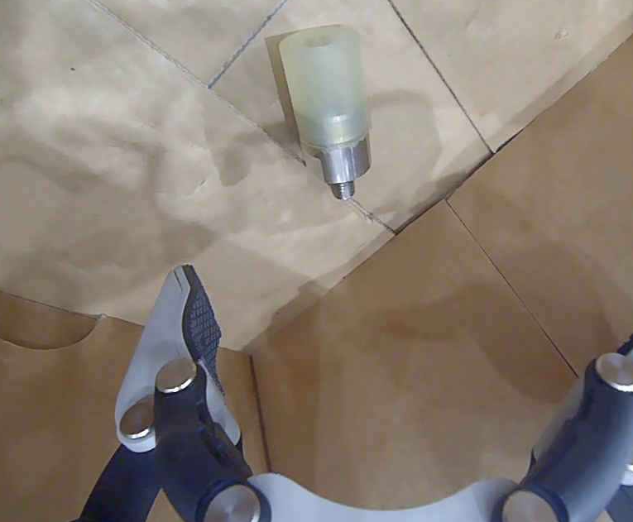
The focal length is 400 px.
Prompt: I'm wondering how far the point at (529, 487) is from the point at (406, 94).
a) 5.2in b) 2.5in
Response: a

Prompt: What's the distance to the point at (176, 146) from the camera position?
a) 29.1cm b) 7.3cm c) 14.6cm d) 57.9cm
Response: c

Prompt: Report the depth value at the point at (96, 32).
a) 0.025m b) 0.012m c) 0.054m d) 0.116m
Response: d

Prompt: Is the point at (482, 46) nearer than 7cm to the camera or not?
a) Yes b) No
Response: b

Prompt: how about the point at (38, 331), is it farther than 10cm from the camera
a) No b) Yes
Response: b

